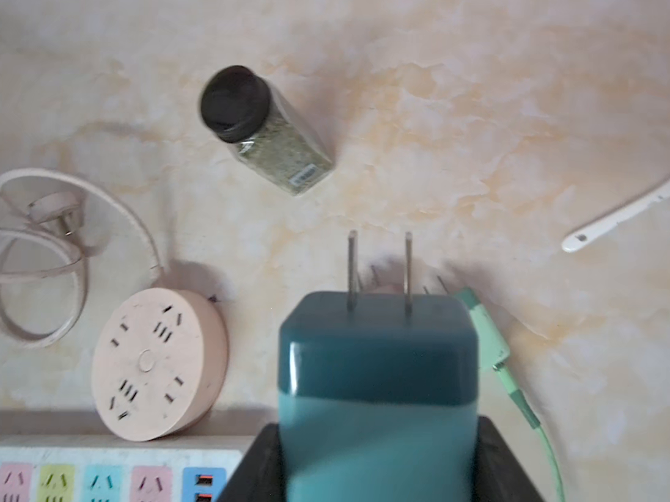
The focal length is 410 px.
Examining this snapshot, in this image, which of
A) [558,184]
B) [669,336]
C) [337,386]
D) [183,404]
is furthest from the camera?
[183,404]

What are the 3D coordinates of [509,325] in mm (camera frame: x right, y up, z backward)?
(114, -45, -262)

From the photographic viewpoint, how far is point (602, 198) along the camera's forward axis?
0.252 m

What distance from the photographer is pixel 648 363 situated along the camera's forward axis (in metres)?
0.231

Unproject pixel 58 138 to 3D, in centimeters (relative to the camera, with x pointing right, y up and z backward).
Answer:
(-28.9, 11.4, -45.8)

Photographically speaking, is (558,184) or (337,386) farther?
(558,184)

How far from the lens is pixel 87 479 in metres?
0.329

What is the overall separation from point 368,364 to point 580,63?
0.962ft

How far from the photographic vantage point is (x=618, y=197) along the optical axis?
0.248 m

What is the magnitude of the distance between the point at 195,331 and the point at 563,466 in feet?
0.831

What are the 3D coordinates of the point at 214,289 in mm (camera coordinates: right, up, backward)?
(-95, -27, -352)

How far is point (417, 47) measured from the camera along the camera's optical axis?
31.9 cm

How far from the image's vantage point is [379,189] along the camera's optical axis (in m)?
0.311

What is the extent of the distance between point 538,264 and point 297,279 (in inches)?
6.89

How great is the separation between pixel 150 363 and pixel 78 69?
333mm

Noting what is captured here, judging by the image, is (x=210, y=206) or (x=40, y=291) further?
(x=40, y=291)

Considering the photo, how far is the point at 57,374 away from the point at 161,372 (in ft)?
0.467

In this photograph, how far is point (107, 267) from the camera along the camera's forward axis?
0.400 metres

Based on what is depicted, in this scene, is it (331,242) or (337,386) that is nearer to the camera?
(337,386)

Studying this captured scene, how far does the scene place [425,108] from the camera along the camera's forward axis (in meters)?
0.308

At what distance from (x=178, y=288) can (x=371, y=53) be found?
248 mm

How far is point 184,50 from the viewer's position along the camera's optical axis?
1.361ft

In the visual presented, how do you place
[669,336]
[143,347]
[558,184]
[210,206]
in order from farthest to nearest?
1. [210,206]
2. [143,347]
3. [558,184]
4. [669,336]
